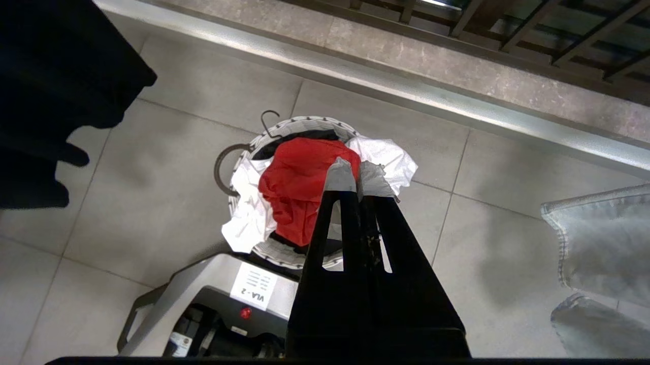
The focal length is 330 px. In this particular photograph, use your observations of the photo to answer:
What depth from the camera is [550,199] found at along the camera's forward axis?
108.5cm

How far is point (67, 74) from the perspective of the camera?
0.50m

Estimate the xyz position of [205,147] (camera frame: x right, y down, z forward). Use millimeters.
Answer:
(-420, -124, 1133)

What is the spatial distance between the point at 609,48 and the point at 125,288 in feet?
5.06

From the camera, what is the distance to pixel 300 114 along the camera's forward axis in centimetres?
112.7

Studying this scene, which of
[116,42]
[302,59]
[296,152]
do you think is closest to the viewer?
[116,42]

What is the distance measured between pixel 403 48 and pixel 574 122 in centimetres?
48.7

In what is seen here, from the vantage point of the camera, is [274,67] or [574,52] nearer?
[574,52]

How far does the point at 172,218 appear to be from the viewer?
111.4 centimetres

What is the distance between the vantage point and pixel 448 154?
3.632 ft

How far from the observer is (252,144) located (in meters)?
0.79

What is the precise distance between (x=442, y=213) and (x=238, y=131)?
742 mm

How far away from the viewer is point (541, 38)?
31.41 inches

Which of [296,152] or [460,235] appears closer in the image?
[296,152]

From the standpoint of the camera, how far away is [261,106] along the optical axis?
1.13 m

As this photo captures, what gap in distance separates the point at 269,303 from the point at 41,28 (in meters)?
0.69

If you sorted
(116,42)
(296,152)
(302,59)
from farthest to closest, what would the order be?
(302,59) > (296,152) > (116,42)

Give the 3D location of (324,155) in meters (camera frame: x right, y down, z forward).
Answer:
(-0.007, -0.060, 0.714)

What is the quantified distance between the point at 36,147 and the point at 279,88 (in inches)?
29.13

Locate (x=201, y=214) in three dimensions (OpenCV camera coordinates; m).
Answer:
(-0.426, 0.104, 1.113)

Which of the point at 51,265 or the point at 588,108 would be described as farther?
the point at 51,265

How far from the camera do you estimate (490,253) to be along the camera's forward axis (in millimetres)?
1075

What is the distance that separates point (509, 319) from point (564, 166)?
1.775 ft
